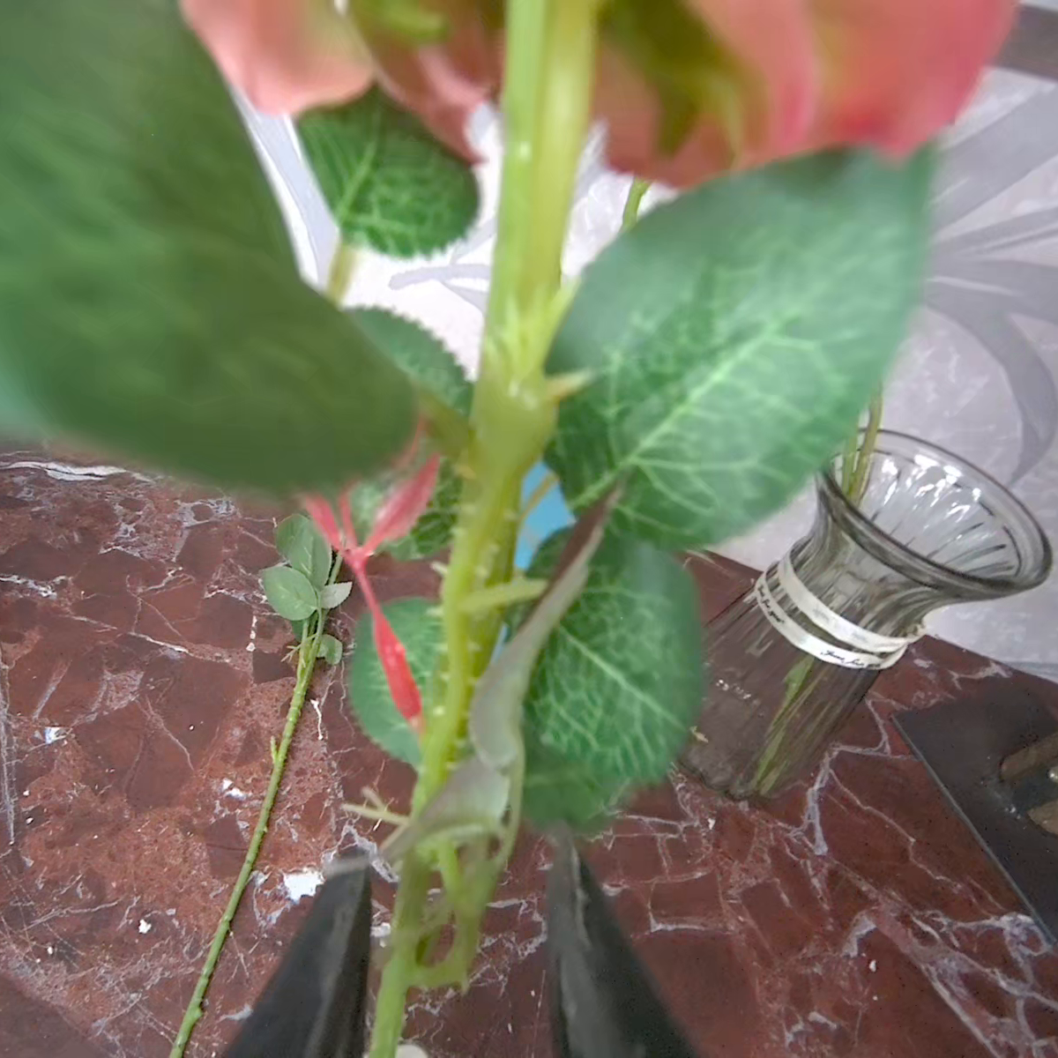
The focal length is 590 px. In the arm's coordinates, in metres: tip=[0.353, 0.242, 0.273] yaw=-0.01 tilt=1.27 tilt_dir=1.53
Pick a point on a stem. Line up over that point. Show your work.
Stem: pixel (313, 641)
Where the gripper would land: (459, 872)
Error right in the image ≈ -0.075 m
Error up in the image ≈ 0.216 m
Image right, in the arm's axes = (cos(yaw), sin(yaw)) = (cos(-0.01), sin(-0.01)) = (1.000, -0.010)
Image up, in the arm's axes = (-sin(yaw), cos(yaw)) = (0.010, 1.000)
Move = error right * image right + error up * image up = -0.075 * (1.000, -0.010) + 0.216 * (0.010, 1.000) = (-0.073, 0.217) m
Goal = tip + move = (0.353, 0.242) + (-0.073, 0.217) = (0.280, 0.459) m
Distance to move = sqrt((-0.073)^2 + 0.217^2) = 0.229 m
Lined up already (within 0.02 m)? 0.229 >= 0.02, so no
